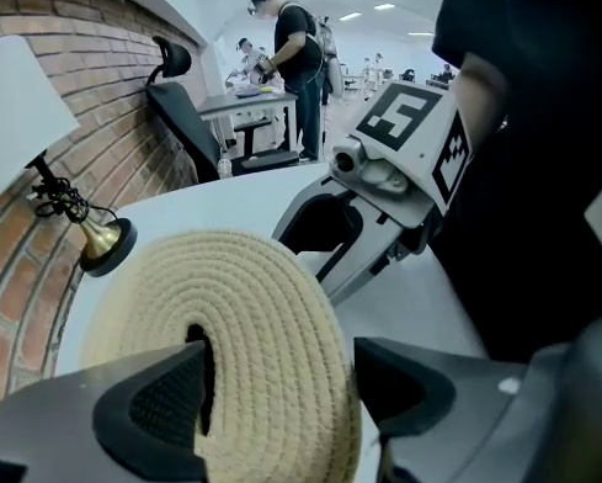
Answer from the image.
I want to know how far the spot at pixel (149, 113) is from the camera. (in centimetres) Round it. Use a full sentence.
From the lens, the spot at pixel (149, 113) is about 55 centimetres away.
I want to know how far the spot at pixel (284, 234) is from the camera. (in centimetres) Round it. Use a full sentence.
From the lens, the spot at pixel (284, 234) is about 18 centimetres away.
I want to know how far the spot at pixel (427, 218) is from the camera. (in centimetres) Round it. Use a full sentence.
From the lens, the spot at pixel (427, 218) is about 13 centimetres away.
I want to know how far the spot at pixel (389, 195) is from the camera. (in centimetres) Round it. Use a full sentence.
From the lens, the spot at pixel (389, 195) is about 13 centimetres away.
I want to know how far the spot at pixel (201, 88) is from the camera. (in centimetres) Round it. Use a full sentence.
From the lens, the spot at pixel (201, 88) is about 155 centimetres away.
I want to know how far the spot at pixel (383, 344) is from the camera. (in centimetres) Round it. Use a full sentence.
From the lens, the spot at pixel (383, 344) is about 7 centimetres away.
